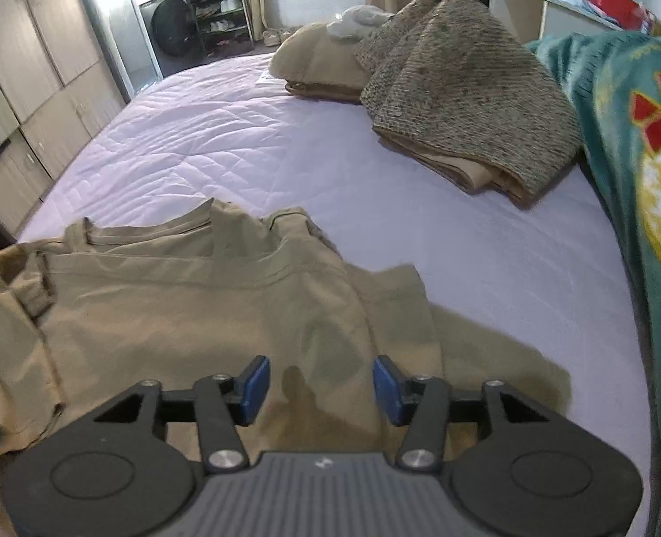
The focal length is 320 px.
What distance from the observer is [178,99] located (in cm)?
45.7

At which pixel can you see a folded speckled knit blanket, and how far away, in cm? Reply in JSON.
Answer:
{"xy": [466, 94], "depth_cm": 27.6}

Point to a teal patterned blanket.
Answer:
(635, 174)

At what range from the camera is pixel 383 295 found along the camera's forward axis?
0.218m

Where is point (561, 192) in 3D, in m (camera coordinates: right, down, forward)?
(0.228, -0.077, 0.262)

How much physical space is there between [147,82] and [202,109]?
2052mm

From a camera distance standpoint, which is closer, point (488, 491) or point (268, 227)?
point (488, 491)

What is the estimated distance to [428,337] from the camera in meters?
0.195

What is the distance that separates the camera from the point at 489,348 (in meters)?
0.187

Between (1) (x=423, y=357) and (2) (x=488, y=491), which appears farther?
(1) (x=423, y=357)

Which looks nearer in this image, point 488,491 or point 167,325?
point 488,491

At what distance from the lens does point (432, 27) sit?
0.829 feet

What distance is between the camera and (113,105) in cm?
155.7

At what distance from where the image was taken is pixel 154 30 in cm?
165.7

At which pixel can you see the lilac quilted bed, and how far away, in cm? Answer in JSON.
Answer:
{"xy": [220, 135], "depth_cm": 35.9}

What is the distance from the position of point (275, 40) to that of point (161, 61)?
100.8 cm

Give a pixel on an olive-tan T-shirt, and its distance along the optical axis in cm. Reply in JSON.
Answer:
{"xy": [184, 307], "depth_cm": 22.0}

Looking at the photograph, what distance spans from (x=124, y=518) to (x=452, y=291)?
21.9cm

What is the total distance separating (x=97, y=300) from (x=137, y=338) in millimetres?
66

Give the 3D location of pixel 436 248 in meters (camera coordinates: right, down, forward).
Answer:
(0.079, -0.015, 0.238)

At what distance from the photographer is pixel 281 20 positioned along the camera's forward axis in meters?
2.350
